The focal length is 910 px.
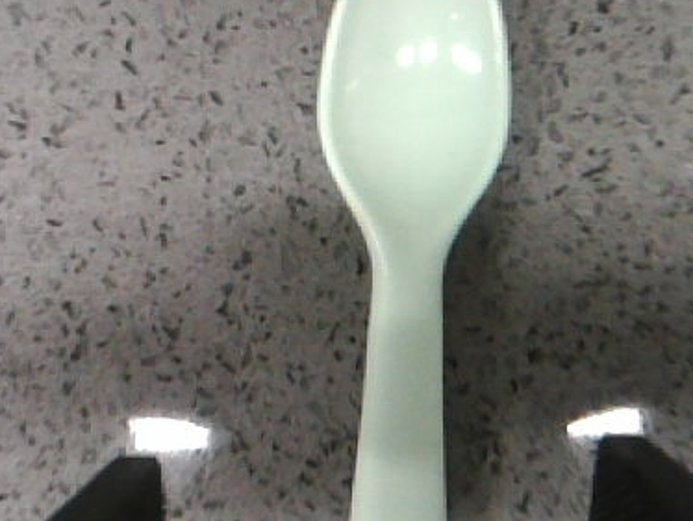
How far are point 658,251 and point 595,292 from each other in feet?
0.046

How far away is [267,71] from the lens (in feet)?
0.573

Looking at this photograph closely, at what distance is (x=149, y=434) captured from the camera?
0.589 feet

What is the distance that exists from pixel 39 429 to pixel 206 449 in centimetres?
3.3

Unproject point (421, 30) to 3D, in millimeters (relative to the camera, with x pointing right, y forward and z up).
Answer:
(13, 161, 40)

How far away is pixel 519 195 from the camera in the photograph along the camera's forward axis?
17.4 cm

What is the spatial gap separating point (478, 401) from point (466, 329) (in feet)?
0.047

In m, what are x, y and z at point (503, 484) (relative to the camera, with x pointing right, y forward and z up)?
(0.030, 0.177, -0.043)

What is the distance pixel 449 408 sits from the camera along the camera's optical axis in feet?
0.577

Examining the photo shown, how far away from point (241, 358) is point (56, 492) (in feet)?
0.147

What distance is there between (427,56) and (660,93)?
0.046 metres

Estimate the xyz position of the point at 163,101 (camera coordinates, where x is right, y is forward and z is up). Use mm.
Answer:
(-34, 176, 30)

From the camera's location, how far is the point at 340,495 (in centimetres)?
17.8

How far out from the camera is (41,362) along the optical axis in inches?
7.10

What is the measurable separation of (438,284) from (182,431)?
0.189 ft

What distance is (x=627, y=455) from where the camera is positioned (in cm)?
11.3

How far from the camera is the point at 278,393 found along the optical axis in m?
0.178

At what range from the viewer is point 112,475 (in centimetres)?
10.7
